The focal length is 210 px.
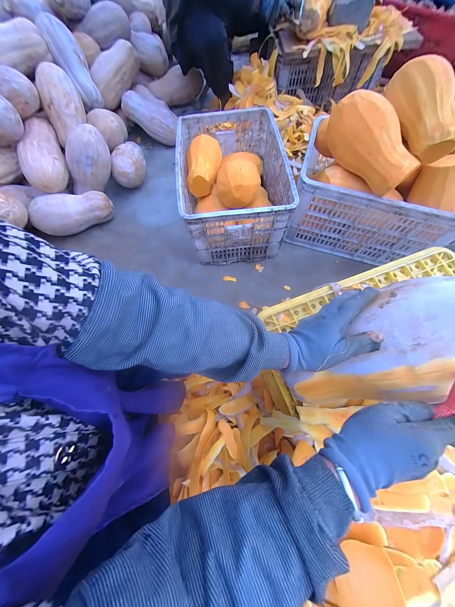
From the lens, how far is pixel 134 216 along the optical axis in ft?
2.998

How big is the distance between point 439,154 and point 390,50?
0.889m

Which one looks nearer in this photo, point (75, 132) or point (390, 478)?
point (390, 478)

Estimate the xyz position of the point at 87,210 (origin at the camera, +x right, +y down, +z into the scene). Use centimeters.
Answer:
(-55.6, -37.1, 82.0)

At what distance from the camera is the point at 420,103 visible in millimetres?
530

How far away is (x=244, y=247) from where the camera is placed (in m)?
0.747

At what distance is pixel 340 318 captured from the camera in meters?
0.283

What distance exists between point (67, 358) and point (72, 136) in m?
1.029

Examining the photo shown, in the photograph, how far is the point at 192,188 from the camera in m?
0.734

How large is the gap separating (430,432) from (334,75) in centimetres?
147.6

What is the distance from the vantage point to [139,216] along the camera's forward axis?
2.985 ft

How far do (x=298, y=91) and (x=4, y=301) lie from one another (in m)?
1.464

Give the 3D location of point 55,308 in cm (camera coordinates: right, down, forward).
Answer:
(-13.1, 0.4, 15.7)

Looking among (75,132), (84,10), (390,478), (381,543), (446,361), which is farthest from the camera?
(84,10)

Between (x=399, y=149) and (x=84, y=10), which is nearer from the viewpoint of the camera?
(x=399, y=149)

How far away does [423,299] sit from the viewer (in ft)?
0.822

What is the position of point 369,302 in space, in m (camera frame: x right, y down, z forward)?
(0.193, -0.001, 0.280)

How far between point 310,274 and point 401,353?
578mm

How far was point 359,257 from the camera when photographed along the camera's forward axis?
810 mm

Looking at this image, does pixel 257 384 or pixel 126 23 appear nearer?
pixel 257 384

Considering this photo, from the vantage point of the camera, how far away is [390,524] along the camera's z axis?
29.4 centimetres

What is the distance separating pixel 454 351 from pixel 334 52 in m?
1.349

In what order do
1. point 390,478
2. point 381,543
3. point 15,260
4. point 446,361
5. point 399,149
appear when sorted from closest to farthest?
point 15,260, point 390,478, point 446,361, point 381,543, point 399,149
